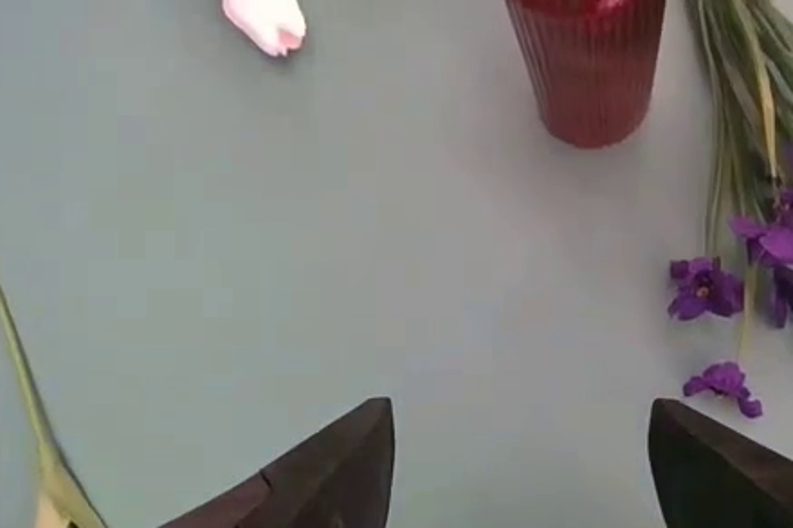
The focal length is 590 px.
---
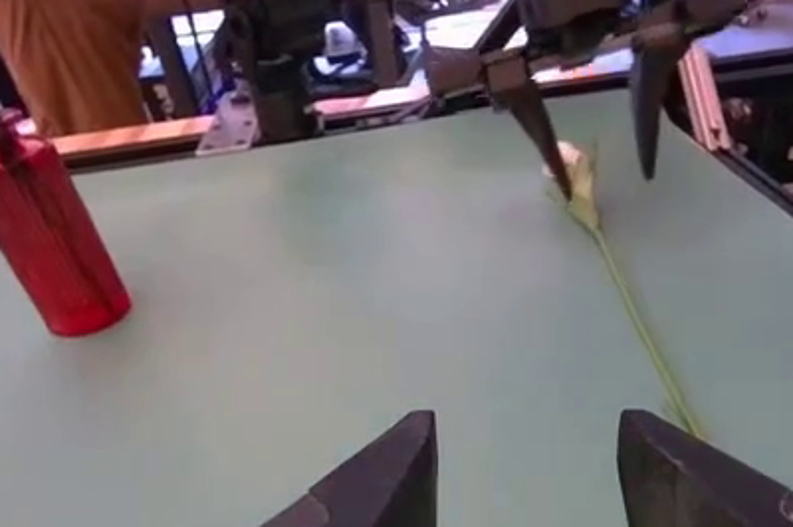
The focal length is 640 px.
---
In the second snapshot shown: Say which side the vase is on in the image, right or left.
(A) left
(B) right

(A)

